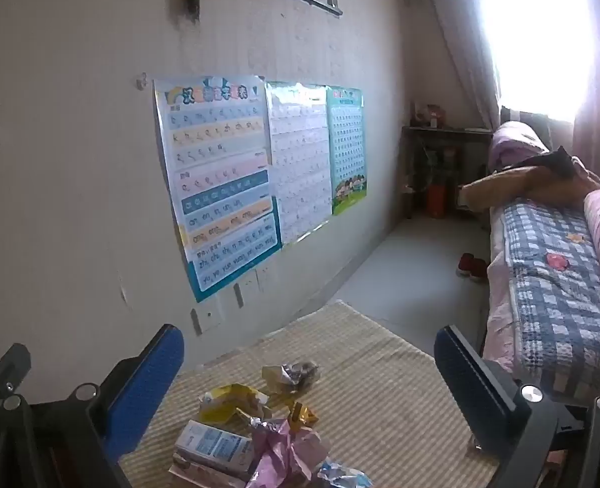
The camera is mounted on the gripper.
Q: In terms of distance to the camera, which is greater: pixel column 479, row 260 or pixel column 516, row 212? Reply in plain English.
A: Pixel column 479, row 260 is the farther one.
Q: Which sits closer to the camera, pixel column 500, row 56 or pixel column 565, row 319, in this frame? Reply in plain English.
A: Pixel column 565, row 319 sits closer.
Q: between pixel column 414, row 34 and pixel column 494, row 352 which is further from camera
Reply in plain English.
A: Pixel column 414, row 34, I'd say.
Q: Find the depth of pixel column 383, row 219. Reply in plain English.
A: Around 200 cm.
